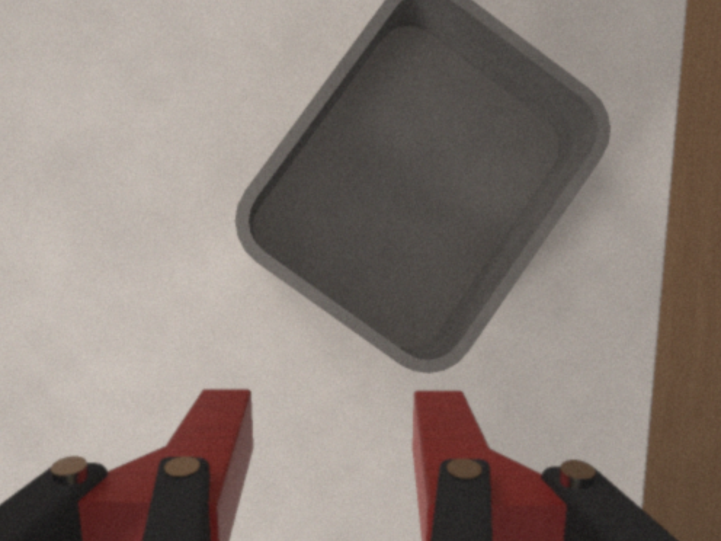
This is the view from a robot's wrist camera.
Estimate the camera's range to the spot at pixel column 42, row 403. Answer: I'd say 45.7 centimeters.
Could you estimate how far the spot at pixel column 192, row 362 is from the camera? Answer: Its depth is about 46.5 centimeters.
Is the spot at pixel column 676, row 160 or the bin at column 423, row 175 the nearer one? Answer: The bin at column 423, row 175 is in front.
